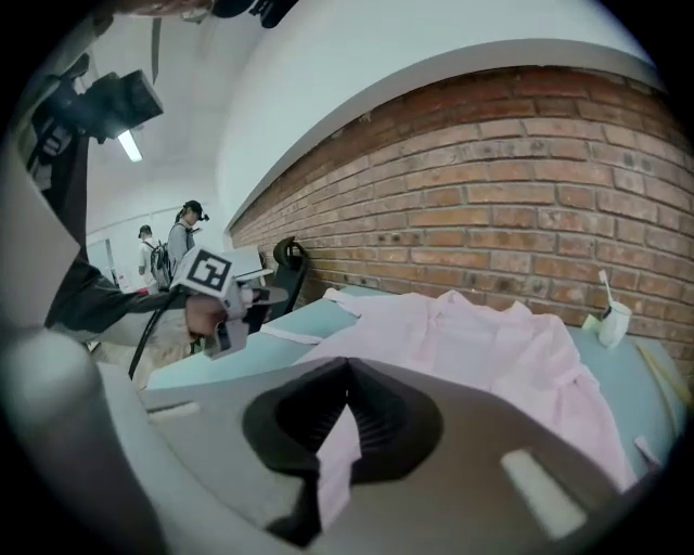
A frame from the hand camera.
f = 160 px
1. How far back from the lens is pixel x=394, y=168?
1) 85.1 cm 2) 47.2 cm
2
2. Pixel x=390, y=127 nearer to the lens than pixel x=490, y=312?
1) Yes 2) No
2
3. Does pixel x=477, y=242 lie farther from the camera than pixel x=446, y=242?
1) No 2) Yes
1
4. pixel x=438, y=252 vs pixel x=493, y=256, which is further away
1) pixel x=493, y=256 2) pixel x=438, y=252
2
